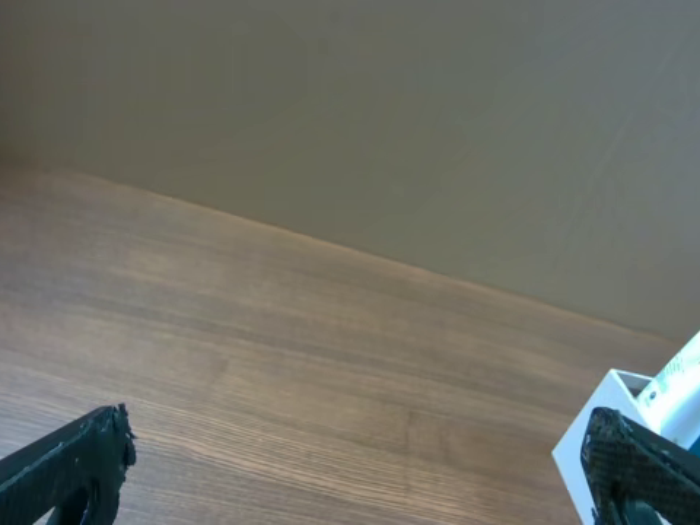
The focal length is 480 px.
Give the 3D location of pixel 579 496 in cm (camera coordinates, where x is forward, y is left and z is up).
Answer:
(37.3, -18.4, -18.8)

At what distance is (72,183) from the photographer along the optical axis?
24.47 inches

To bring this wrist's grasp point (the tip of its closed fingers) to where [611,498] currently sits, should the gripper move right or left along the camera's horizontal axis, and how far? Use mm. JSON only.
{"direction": "right", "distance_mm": 47}

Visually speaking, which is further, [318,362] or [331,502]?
[318,362]

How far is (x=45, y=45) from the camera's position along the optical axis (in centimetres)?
58.2

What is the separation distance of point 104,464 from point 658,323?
2.572 ft

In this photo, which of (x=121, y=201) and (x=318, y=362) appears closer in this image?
(x=318, y=362)

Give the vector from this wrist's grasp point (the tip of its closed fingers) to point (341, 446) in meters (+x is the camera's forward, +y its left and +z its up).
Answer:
(0.272, 0.007, -0.110)

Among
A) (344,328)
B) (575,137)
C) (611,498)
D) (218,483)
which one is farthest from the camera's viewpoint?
(575,137)

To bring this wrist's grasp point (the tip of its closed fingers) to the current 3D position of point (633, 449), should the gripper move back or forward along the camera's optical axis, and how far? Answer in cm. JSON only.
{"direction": "back", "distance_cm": 1.8}

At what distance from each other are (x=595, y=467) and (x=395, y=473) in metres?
0.296

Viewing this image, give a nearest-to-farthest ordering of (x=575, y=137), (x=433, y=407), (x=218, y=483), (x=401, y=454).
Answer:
(x=218, y=483), (x=401, y=454), (x=433, y=407), (x=575, y=137)

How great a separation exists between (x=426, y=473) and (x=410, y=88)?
425mm

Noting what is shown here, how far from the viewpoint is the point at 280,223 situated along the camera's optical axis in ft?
2.184

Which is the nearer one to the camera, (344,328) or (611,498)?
(611,498)

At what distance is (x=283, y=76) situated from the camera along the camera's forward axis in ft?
1.888

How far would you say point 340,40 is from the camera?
55.1 cm

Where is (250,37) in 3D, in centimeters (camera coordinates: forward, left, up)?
(55.9, 11.8, 26.6)

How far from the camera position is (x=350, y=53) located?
21.93 inches

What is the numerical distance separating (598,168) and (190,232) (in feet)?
1.706

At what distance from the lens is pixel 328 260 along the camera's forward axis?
62.1cm

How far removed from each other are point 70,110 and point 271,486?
0.552 meters

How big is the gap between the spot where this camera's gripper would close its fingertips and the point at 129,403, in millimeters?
311

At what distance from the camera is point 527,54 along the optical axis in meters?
0.539

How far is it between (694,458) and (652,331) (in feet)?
2.446

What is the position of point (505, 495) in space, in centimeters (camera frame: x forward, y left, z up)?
(36.8, -12.2, -18.3)

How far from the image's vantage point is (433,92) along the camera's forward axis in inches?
22.38
